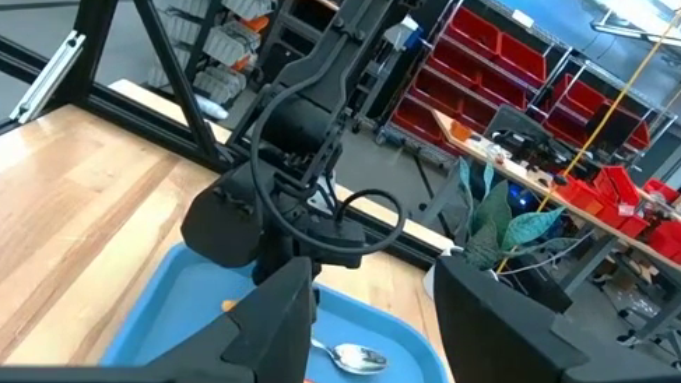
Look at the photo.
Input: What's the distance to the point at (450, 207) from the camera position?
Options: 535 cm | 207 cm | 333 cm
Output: 333 cm
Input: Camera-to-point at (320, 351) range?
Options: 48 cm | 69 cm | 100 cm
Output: 48 cm
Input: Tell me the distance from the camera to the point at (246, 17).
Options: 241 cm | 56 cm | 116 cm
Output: 241 cm
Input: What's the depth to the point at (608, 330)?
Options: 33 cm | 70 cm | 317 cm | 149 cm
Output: 317 cm
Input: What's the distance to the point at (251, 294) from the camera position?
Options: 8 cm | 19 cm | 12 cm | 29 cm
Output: 8 cm
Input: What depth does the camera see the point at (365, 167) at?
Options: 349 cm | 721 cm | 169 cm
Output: 349 cm
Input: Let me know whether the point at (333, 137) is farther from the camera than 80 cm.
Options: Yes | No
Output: No
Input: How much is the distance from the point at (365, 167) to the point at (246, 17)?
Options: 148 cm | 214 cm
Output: 148 cm
